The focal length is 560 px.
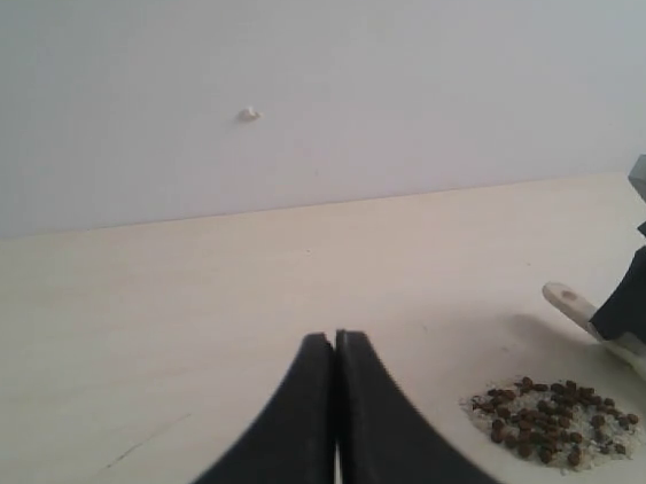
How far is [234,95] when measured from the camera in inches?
24.82

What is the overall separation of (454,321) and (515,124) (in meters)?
0.38

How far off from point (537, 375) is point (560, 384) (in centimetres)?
1.8

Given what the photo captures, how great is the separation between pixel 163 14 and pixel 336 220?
29.6cm

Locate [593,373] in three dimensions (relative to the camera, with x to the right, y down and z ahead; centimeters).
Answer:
(21.1, 10.2, 44.6)

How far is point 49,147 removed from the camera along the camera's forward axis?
1.964 ft

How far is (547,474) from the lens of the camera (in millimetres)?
360

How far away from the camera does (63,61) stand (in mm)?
562

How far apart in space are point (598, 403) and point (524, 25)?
481 millimetres

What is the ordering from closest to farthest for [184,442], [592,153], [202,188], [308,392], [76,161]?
[308,392], [184,442], [76,161], [202,188], [592,153]

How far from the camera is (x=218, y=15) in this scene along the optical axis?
23.00 inches

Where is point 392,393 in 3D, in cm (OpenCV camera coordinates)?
(1.1, 2.4, 9.0)

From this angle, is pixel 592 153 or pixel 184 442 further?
pixel 592 153

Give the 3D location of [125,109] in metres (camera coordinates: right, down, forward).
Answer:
(-0.210, -0.141, 0.602)

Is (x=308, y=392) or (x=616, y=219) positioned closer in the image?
(x=308, y=392)

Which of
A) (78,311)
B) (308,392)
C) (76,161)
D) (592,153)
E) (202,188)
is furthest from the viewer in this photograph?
(592,153)

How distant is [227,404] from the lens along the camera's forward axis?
1.342ft

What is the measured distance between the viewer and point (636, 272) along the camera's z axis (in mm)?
407

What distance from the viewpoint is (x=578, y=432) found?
15.33 inches

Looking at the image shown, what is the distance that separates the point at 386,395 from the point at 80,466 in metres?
0.34

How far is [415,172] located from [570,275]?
0.25 meters

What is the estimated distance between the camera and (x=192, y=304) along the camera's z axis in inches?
20.48

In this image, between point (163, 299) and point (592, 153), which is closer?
point (163, 299)
